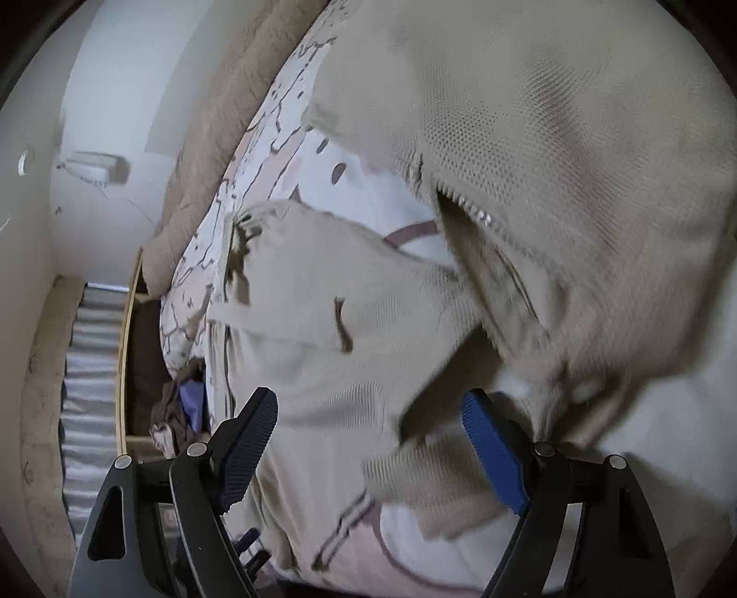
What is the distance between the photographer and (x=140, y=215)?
1.020 meters

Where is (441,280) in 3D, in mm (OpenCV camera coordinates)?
(37, -19, 147)

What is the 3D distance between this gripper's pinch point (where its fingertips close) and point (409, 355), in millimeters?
37

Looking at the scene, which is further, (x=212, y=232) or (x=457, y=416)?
(x=212, y=232)

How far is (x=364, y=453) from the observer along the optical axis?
0.572 feet

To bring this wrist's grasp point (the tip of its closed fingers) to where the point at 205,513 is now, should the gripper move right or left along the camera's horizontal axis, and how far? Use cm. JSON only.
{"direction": "left", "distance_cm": 3.8}

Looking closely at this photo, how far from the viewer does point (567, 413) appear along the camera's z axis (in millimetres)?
80

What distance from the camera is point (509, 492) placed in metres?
0.060

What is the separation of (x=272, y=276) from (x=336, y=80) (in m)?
0.243

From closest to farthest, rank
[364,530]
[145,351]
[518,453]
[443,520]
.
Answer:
[518,453], [443,520], [364,530], [145,351]

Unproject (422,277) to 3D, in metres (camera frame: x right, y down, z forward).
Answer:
(0.029, -0.022, 0.159)

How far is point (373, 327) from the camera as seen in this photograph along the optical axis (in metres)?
0.188

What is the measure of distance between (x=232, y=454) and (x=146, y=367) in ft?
3.917

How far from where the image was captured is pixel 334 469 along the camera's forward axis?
202mm

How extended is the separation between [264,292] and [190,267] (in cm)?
74.4

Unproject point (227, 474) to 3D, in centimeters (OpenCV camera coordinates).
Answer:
(-3.9, 4.3, 6.2)

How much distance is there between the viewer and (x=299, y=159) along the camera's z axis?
34.7 centimetres

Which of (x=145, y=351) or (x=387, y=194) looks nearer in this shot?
(x=387, y=194)

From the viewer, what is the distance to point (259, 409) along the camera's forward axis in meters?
0.091

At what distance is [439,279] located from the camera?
0.149 meters

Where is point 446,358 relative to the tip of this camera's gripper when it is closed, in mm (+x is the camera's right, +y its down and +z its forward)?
(35, -17, 2)

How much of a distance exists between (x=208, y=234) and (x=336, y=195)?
0.847 m

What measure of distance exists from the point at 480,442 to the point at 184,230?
1.192 m

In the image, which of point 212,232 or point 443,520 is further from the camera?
point 212,232

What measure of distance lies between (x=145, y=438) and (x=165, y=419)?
267 millimetres

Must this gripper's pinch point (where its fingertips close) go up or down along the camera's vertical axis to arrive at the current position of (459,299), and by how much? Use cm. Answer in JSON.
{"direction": "up", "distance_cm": 4.5}

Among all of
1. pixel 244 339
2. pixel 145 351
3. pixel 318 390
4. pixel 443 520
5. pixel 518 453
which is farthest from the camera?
pixel 145 351
